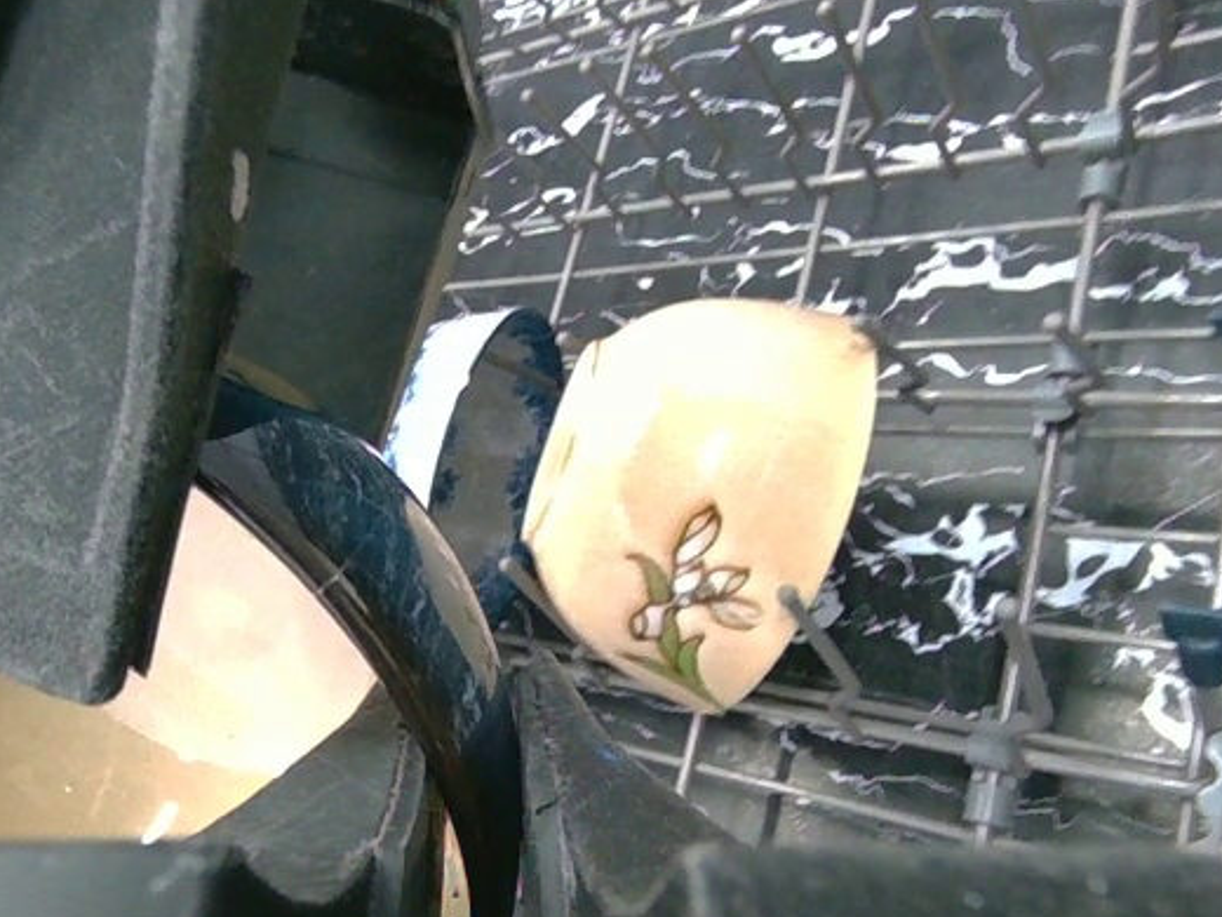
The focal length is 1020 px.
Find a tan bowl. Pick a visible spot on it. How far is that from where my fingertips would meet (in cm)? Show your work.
Where the fingertips would meet: pixel (482, 665), depth ≈ 14.9 cm
Tan bowl: pixel (694, 492), depth ≈ 23.7 cm
Ahead = object depth − fingertip depth = 23.7 − 14.9 = 8.8 cm
Right of the fingertips ≈ 4.8 cm
Down from the fingertips ≈ -3.0 cm
Distance = √(ahead² + right² + down²) = √(8.8² + 4.8² + (-3.0)²) = 10.5 cm
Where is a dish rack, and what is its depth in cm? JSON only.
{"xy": [1032, 163], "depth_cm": 35.5}
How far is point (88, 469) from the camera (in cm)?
7.9
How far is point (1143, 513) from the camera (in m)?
0.297
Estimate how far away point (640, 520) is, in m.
0.243
